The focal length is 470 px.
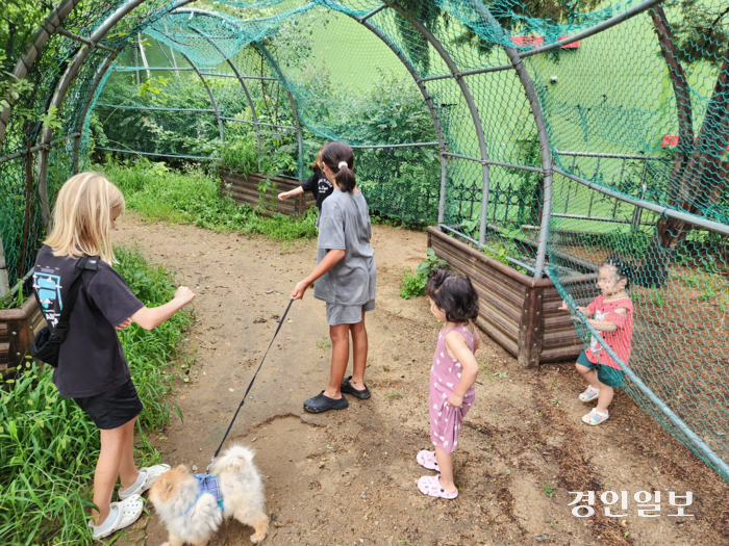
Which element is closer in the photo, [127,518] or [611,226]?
[127,518]

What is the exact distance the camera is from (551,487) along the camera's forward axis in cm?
253

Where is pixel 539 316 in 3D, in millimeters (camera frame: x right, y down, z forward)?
(1351, 337, 3604)

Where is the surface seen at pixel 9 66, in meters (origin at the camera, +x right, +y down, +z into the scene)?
(-2.01, -1.17, 2.65)

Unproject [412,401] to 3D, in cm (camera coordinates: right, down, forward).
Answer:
(34, 92, 332)

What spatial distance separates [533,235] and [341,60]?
6317 millimetres

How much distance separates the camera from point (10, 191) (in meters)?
3.23

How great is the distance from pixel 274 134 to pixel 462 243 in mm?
4829

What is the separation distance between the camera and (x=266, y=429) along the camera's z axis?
10.00ft

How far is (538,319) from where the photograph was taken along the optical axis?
11.9ft

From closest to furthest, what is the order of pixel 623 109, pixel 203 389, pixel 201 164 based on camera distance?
pixel 203 389 < pixel 623 109 < pixel 201 164

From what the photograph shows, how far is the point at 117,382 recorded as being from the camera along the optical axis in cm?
202

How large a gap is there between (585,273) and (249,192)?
5774 mm

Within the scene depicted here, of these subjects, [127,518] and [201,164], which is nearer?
[127,518]

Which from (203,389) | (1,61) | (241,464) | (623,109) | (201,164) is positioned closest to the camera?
(241,464)

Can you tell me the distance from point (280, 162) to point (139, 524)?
20.7 ft

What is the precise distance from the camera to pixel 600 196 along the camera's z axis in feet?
21.3

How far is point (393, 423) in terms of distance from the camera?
10.1 feet

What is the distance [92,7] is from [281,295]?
301cm

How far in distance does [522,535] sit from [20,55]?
12.1ft

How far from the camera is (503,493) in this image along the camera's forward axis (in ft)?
8.17

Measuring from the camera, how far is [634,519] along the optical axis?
2324mm

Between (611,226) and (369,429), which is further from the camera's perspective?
(611,226)
